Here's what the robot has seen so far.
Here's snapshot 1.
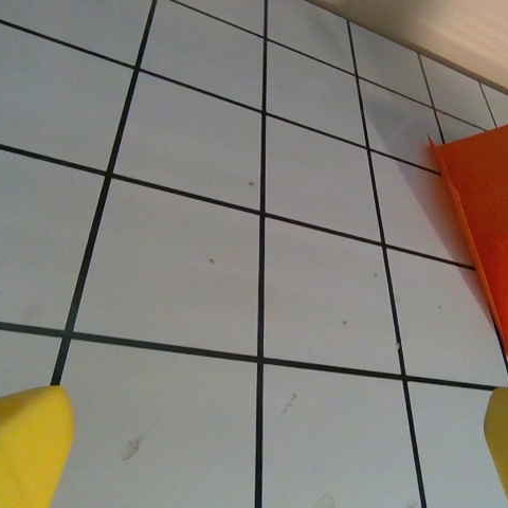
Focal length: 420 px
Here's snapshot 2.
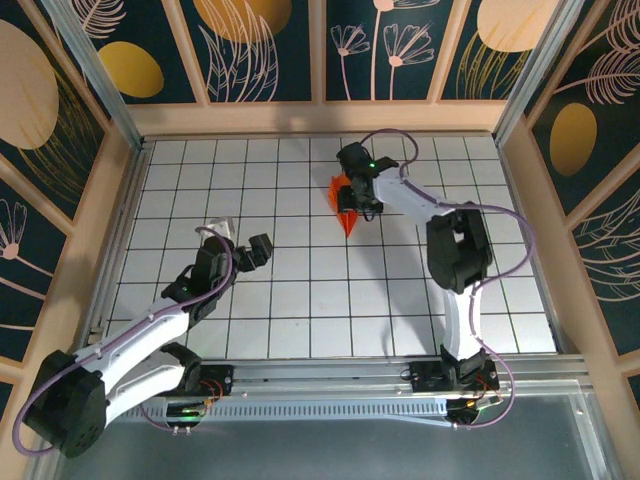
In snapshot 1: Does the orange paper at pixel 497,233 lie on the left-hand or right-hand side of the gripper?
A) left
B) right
B
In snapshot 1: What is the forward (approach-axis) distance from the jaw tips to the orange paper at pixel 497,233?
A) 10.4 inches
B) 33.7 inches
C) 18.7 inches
A
